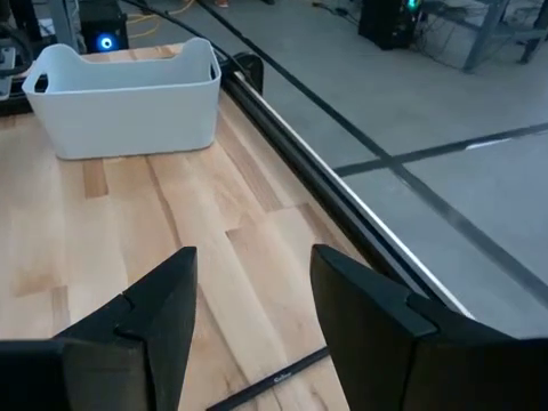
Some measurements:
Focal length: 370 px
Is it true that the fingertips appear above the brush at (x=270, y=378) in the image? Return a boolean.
True
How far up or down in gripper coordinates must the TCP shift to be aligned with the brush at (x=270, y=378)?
5.0 inches down
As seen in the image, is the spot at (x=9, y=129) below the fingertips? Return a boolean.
False
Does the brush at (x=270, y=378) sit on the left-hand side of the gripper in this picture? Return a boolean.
False
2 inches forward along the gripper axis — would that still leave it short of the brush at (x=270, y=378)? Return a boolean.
True
